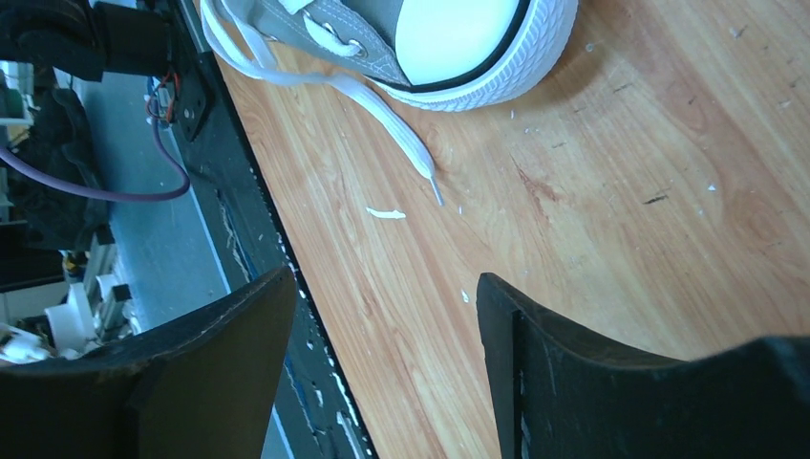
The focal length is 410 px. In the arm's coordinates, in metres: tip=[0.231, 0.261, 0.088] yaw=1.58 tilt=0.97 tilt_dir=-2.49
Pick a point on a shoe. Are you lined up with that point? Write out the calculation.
Shoe: pixel (454, 54)
Going straight down, the gripper lands at: (490, 244)
Offset right in the picture ≈ 0.011 m (measured parallel to the ground, though from here the point appears left of the landing spot)
Offset up in the picture ≈ 0.080 m
Picture right, in the arm's axes = (cos(yaw), sin(yaw)) = (cos(1.58), sin(1.58)) = (-0.009, 1.000)
Picture up, in the arm's axes = (-sin(yaw), cos(yaw)) = (-1.000, -0.009)
Move = offset right × picture right + offset up × picture up = 0.011 × (-0.009, 1.000) + 0.080 × (-1.000, -0.009) = (-0.080, 0.010) m
Target = tip + move = (0.231, 0.261) + (-0.080, 0.010) = (0.151, 0.271) m
Length of the move = √((-0.080)² + 0.010²) = 0.081 m
Lined up (within 0.02 m)? 0.081 ≥ 0.02, so no
